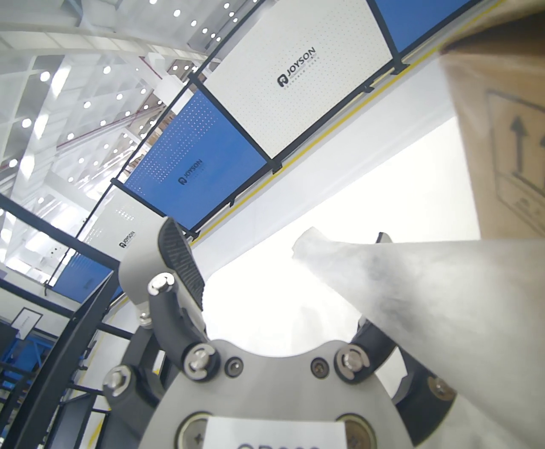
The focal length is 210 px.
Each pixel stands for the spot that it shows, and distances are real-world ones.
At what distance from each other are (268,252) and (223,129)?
6.581 ft

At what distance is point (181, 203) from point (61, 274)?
82.28 inches

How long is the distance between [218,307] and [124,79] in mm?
5874

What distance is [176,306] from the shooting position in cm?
7.3

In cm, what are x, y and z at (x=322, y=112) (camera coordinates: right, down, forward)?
(44.8, -112.3, 200.9)

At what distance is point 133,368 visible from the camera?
68 mm

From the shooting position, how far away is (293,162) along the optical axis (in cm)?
212.2

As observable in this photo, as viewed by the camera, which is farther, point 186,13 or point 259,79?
point 186,13

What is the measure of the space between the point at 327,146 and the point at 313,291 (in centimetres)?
183.0

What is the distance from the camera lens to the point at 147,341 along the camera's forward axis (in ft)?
0.243

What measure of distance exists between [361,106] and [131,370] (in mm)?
2301

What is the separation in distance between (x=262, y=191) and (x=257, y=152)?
43.2cm

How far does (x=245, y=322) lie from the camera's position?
28.7 cm

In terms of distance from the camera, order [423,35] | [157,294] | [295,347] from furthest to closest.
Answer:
[423,35]
[295,347]
[157,294]

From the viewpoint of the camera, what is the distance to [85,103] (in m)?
3.719

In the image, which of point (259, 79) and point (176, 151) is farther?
point (176, 151)

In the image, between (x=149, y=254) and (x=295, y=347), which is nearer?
(x=149, y=254)

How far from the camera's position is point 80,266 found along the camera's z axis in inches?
105.97

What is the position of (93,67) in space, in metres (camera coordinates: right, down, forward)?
(-3.350, -2.855, 3.347)

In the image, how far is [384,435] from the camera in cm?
4.6

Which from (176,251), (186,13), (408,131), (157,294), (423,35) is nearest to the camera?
(157,294)

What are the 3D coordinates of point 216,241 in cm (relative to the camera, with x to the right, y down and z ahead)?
(-66.6, 18.4, 222.0)

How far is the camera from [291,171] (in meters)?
2.018
